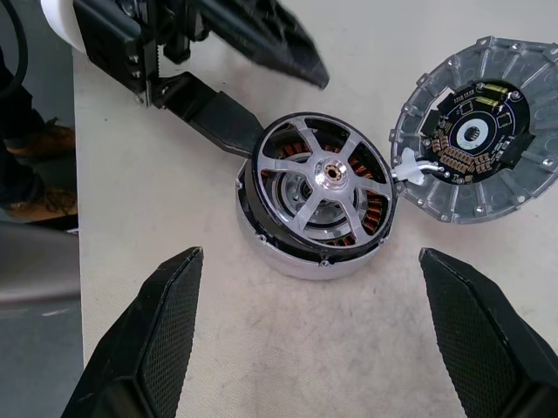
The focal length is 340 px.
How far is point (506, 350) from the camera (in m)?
0.06
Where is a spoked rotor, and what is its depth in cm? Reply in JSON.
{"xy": [324, 186], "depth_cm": 17.0}
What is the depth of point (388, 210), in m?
0.18
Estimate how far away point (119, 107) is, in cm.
23.4
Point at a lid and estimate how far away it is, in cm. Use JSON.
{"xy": [479, 144], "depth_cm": 16.2}
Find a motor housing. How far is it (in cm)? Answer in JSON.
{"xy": [296, 259], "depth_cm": 17.3}
